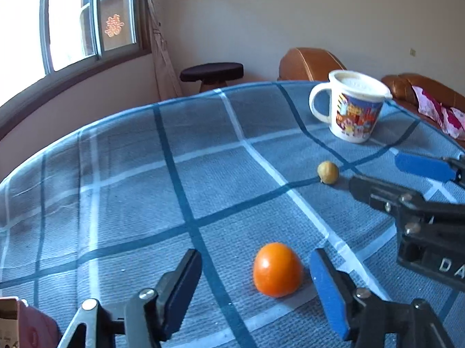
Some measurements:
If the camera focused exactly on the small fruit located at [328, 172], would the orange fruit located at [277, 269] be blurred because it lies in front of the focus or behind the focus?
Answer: in front of the focus
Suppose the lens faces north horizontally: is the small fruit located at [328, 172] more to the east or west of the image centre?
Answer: east
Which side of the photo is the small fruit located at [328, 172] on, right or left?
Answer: right
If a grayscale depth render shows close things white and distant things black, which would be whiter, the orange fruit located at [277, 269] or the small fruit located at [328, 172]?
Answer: the orange fruit
